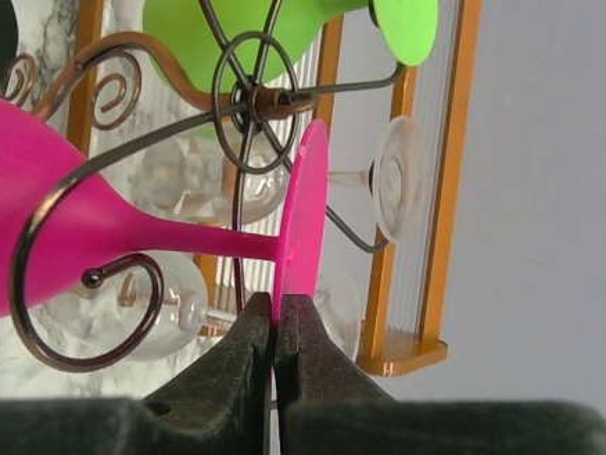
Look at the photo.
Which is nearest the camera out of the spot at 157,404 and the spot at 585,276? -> The spot at 157,404.
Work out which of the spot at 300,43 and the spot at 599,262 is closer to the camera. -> The spot at 300,43.
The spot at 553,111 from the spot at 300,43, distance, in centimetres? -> 35.5 centimeters.
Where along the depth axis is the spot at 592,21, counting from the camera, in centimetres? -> 54.2 centimeters.
